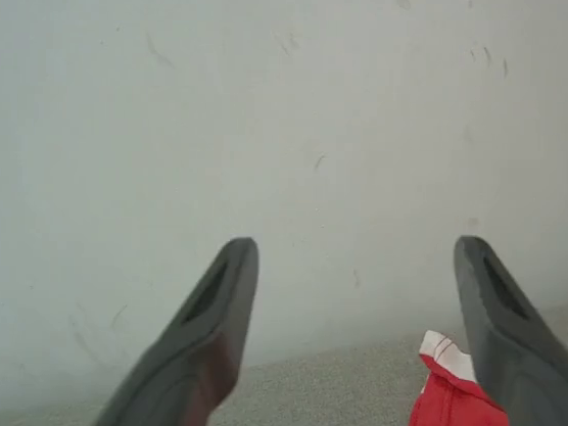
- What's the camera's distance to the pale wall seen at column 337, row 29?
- ~41.0cm
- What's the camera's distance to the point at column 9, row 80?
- ~41.6cm
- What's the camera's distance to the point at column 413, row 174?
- ~46.4cm
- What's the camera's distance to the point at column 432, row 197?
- ~47.4cm
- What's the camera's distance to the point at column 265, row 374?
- ~39.4cm
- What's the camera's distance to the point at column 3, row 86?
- ~41.8cm
